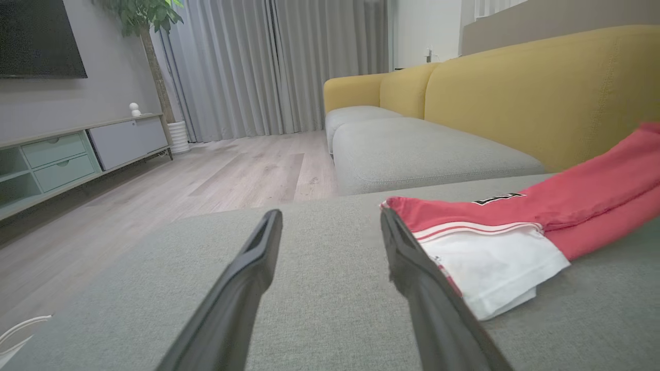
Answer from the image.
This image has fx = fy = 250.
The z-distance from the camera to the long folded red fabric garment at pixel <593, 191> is 11.3 inches.
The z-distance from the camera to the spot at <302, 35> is 128.5 inches.
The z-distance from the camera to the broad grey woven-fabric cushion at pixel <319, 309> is 9.2 inches.
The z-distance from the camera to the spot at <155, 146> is 95.8 inches.
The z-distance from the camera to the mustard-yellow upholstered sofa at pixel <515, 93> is 33.2 inches.
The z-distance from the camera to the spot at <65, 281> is 36.2 inches.
